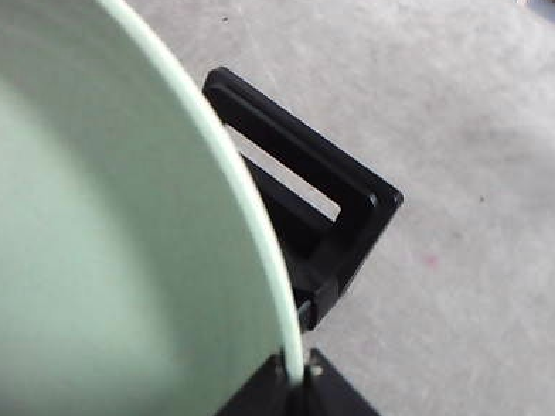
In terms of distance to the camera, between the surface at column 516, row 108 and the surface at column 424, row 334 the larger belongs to the surface at column 516, row 108.
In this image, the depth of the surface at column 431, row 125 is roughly 51.5 cm.
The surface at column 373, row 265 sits 38.8 cm from the camera.
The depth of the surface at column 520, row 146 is 53.4 cm.
